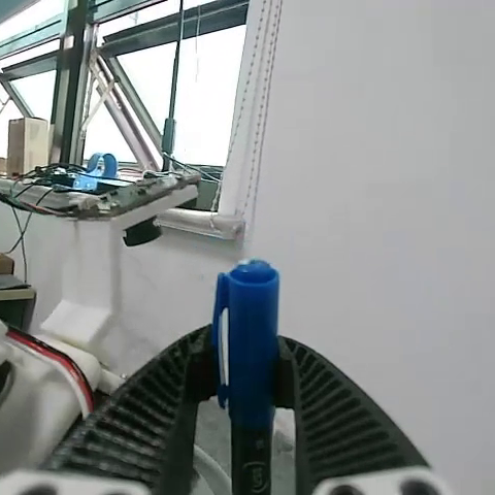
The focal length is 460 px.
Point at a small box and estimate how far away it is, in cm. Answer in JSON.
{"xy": [27, 133], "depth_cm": 142.4}
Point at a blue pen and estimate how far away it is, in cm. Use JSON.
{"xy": [248, 291], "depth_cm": 10.9}
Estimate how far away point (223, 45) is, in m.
1.029
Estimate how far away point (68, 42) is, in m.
1.472
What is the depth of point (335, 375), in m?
0.105
